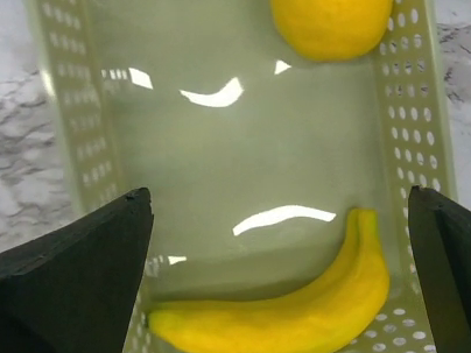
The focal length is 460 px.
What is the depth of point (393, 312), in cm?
33.7
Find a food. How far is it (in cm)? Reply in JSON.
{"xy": [310, 323], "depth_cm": 27.5}
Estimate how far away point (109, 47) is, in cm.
29.9
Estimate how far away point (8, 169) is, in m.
0.295
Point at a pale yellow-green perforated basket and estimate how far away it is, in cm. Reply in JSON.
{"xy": [183, 99], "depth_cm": 31.2}
